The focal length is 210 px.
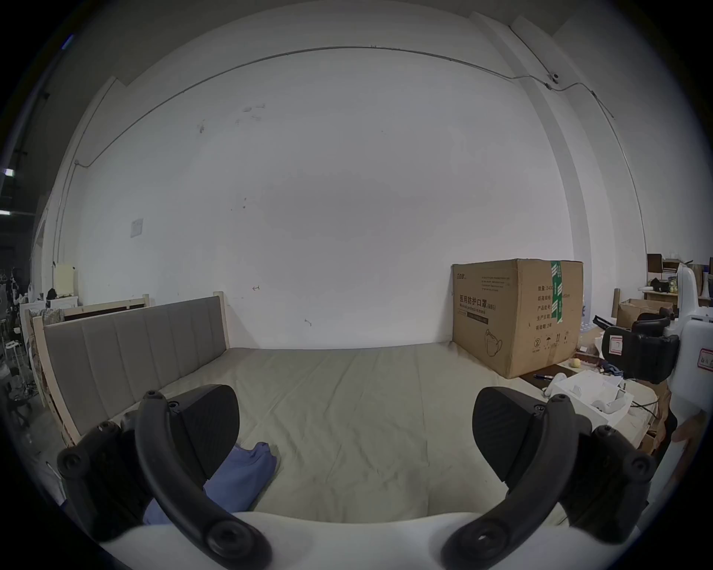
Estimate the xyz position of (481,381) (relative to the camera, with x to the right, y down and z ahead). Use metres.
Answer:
(0.504, 0.387, 0.703)

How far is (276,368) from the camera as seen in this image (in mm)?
940

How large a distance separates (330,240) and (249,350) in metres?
0.863

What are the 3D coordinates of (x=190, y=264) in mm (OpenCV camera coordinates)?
(-1225, -160, 1235)

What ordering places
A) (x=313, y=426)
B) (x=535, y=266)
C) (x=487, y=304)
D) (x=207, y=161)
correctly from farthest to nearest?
(x=207, y=161)
(x=487, y=304)
(x=535, y=266)
(x=313, y=426)

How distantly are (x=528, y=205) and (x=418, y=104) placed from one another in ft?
3.909

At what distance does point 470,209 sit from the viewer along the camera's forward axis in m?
1.250

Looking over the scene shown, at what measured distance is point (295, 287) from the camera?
4.145ft

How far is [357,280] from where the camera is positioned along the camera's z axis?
4.161ft

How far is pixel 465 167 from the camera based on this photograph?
1.233 m

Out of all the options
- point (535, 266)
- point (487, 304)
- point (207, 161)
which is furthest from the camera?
point (207, 161)

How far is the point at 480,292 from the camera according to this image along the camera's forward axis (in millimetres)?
950

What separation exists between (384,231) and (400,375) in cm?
83.2

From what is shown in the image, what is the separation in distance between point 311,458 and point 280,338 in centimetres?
96.0

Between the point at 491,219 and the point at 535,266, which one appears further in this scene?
the point at 491,219

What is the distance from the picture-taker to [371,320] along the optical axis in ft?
4.195

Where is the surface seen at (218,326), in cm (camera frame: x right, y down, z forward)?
(-87.8, 25.7, 113.8)

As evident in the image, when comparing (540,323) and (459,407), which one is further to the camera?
(540,323)

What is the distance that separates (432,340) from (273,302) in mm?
1051

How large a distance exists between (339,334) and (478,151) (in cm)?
168.1

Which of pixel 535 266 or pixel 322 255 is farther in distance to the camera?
pixel 322 255

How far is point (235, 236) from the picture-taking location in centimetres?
123.9

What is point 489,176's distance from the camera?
4.053 feet
